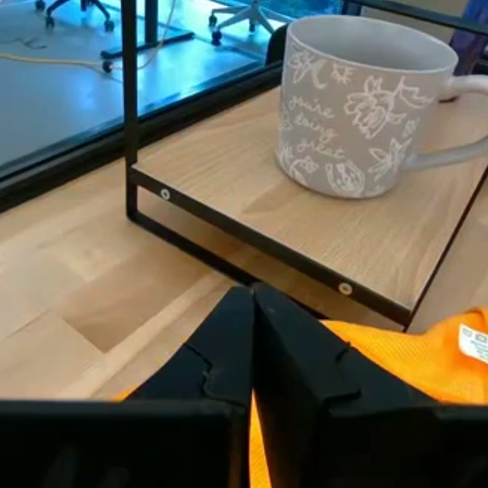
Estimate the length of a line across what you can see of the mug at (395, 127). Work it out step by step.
Real size ≈ 11.1 cm
Edges: (390, 189), (405, 25)
Size in the image = √((405 - 390)² + (189 - 25)²) = 165 px
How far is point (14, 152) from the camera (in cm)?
209.6
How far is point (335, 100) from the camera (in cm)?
28.9
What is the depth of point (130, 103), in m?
0.32
